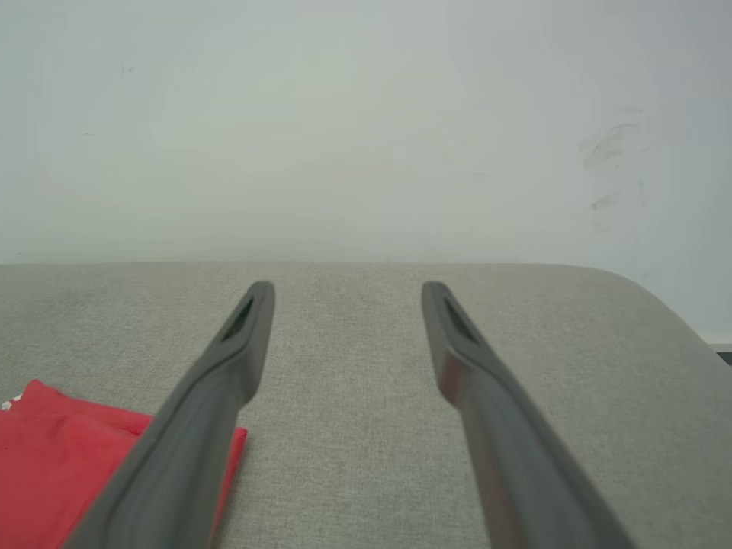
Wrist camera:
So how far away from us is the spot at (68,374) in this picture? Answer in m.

About 0.319 metres

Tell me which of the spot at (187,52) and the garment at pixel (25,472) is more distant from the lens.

The spot at (187,52)

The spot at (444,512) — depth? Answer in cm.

About 23.1 centimetres

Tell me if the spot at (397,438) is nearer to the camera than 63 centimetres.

Yes

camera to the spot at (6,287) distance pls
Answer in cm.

About 47.0 centimetres

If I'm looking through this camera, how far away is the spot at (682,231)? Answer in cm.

About 64.4 centimetres

